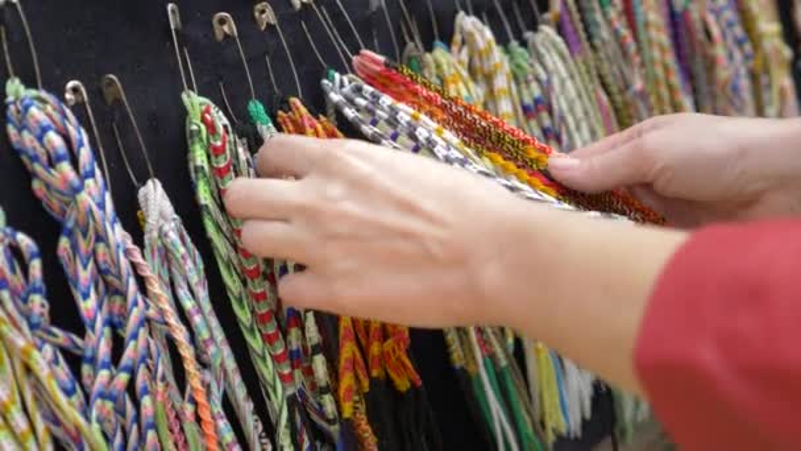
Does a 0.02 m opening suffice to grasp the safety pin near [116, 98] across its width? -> Yep.
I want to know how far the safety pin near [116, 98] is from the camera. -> Around 0.425 m.
